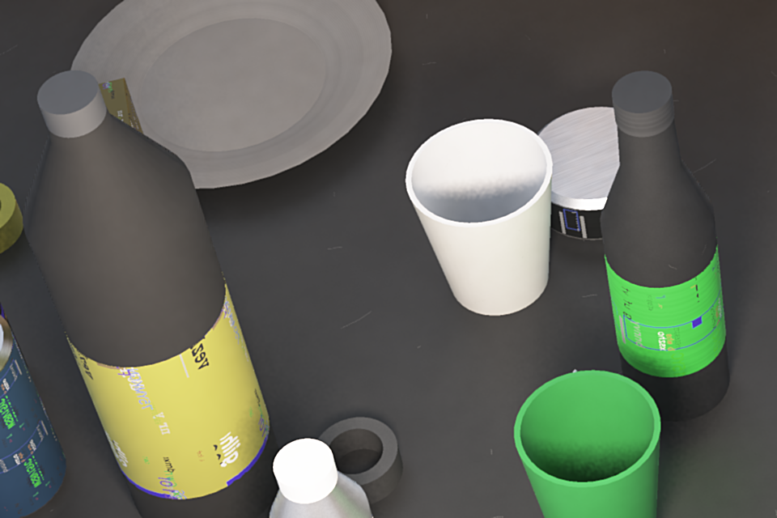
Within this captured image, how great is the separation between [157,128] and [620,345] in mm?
390

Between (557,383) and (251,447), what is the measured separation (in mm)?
181

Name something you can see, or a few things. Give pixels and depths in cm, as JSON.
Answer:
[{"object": "bottle", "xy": [663, 259], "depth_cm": 128.1}]

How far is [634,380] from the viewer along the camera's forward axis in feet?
4.503

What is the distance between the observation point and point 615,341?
142.8 cm

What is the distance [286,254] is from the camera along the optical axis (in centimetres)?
151.6

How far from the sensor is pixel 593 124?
1.498 m

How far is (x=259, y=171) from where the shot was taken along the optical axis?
60.76 inches

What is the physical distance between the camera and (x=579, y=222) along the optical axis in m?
1.468

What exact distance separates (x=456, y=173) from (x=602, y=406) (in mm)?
214

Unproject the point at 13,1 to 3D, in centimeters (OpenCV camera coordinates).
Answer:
(-26.1, -17.9, 171.8)

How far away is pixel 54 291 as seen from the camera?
1.246m

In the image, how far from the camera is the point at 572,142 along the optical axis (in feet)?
4.890

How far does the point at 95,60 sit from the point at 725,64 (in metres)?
0.415

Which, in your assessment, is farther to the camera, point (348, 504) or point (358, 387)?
point (358, 387)

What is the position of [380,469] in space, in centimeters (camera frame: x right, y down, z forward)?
(-0.5, 11.7, 137.0)

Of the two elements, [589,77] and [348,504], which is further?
[589,77]
